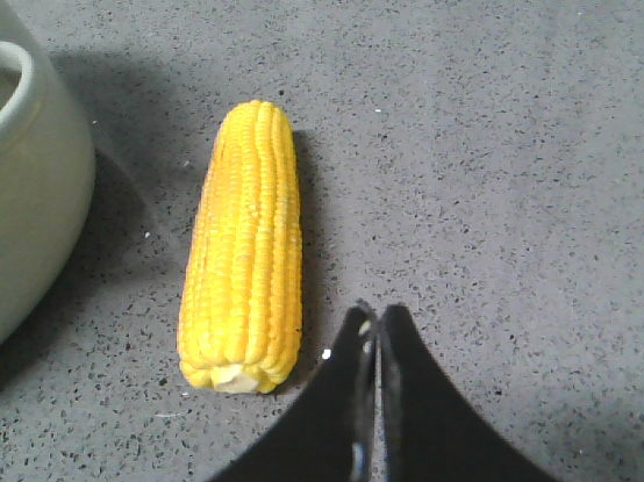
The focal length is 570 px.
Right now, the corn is 14.3 cm from the gripper tips.
